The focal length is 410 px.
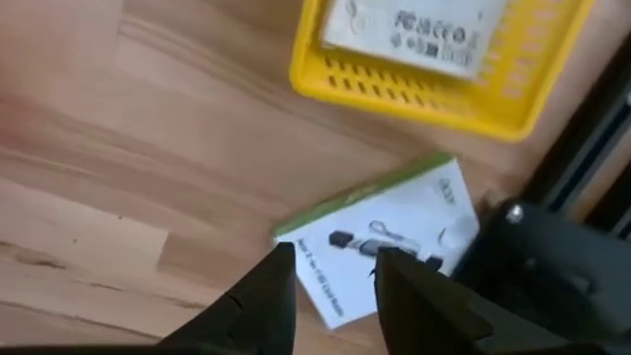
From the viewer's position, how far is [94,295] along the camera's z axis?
0.867 feet

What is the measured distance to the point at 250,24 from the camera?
214mm

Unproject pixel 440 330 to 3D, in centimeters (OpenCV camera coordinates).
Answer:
(2.1, 2.5, 6.6)

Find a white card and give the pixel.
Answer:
(380, 243)

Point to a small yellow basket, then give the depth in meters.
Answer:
[425,101], 0.193 meters

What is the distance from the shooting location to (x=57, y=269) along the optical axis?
0.25 metres

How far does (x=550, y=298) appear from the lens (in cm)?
23.6

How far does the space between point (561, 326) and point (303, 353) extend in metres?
0.17

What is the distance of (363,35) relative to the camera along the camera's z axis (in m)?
0.21

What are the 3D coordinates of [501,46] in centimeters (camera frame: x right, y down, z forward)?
(9.5, -6.7, 21.2)

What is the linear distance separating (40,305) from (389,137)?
10.01 inches

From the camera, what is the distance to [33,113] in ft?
0.71

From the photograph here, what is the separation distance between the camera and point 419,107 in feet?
0.60

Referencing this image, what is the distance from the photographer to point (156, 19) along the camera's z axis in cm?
20.7

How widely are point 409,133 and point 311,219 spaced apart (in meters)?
0.08

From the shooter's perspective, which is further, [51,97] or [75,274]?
[75,274]

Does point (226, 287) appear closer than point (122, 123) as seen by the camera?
No

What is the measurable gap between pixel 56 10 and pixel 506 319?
0.23 meters

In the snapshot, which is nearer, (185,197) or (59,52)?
(59,52)
